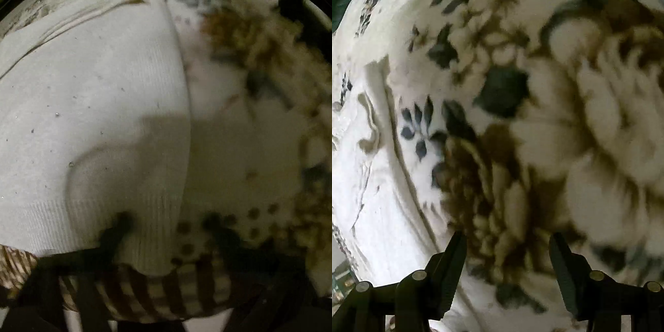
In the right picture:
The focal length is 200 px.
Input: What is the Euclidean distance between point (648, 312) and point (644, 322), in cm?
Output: 0.4 cm
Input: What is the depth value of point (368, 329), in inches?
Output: 1.6 in
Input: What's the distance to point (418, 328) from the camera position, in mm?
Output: 42 mm
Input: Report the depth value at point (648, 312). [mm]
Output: 41 mm
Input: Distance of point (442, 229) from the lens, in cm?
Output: 22.0 cm
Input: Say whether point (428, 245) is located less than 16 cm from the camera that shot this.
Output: nope
